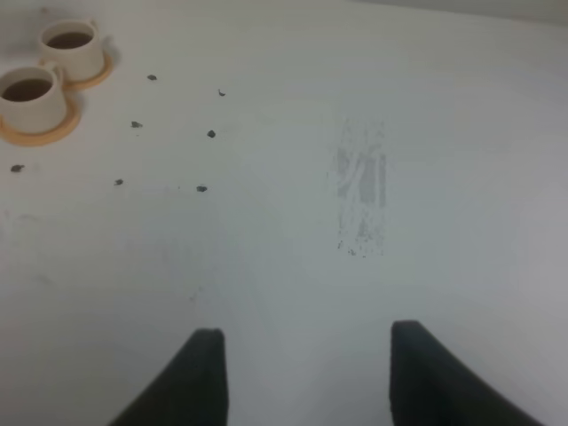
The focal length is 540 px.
### Could you figure out which of the spot at (364, 38) and the spot at (323, 189) is farther away? Reply in plain English.
The farther one is the spot at (364, 38).

### How far would I have to move to get from the spot at (281, 385) to the spot at (518, 88) in a straight line? Reply in plain English.
~402 millimetres

### At what distance from the camera does the spot at (518, 88) appear? Reply in plain English.
564 millimetres, roughly.

### Can you tell how far the spot at (248, 212) is from the camera? Reply in plain English.
It's 442 millimetres away.

### In this picture, how far from the camera is the spot at (516, 271)? Reply in plain English.
The depth is 418 millimetres.

### What's the range from the camera to the spot at (240, 77)? Reply in plain English.
About 552 millimetres from the camera.

